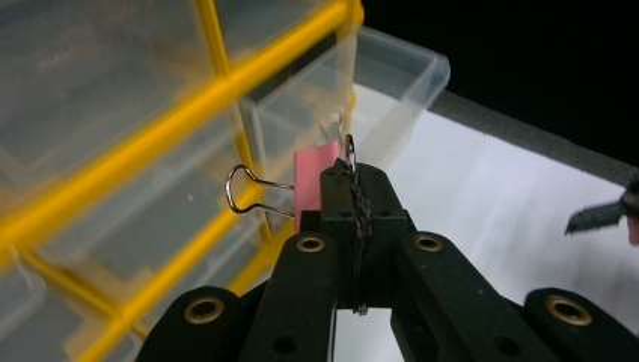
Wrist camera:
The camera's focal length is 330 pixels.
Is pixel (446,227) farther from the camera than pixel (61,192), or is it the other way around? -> Pixel (446,227).
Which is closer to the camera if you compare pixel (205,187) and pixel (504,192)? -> Pixel (205,187).
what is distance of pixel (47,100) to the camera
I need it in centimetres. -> 12.1 cm.
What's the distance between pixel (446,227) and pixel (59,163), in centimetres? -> 35.0 cm.
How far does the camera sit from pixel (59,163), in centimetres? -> 13.4 cm.
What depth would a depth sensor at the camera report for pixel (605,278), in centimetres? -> 33.4 cm.
